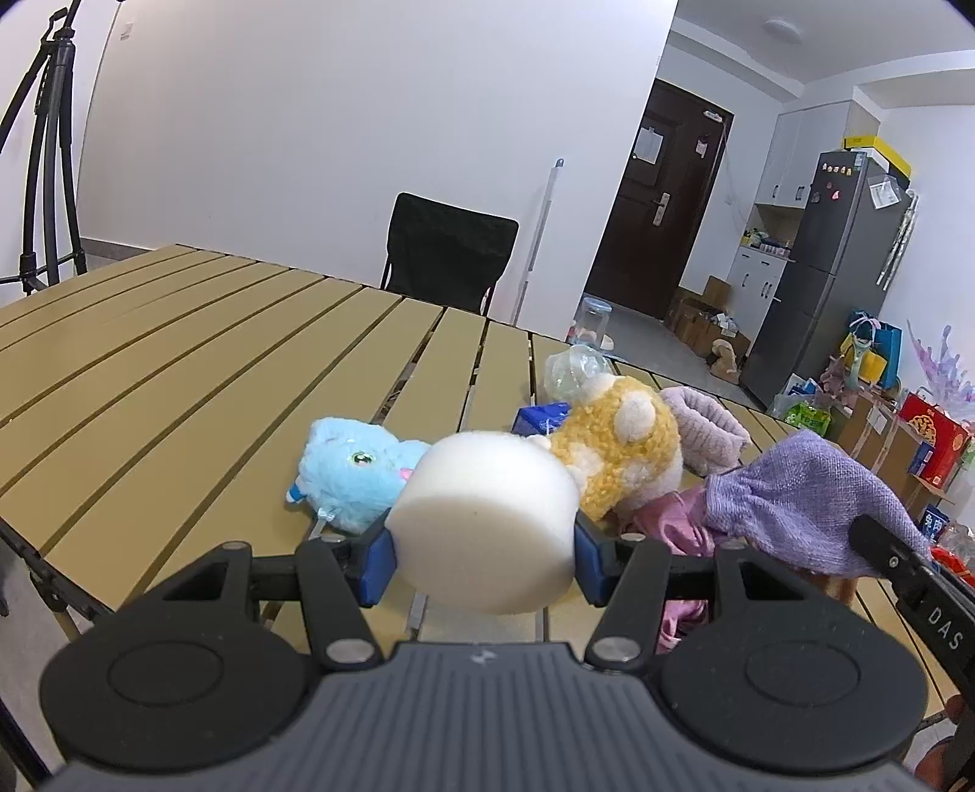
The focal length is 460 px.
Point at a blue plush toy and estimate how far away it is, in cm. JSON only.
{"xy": [354, 476], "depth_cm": 20.5}
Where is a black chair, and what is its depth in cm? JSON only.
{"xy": [448, 250], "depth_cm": 124.1}
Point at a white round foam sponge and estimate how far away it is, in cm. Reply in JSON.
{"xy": [488, 518], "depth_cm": 11.5}
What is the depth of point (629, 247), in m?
3.761
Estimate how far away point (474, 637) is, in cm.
18.4
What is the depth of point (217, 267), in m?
0.531
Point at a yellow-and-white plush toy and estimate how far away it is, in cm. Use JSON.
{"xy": [628, 457], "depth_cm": 22.0}
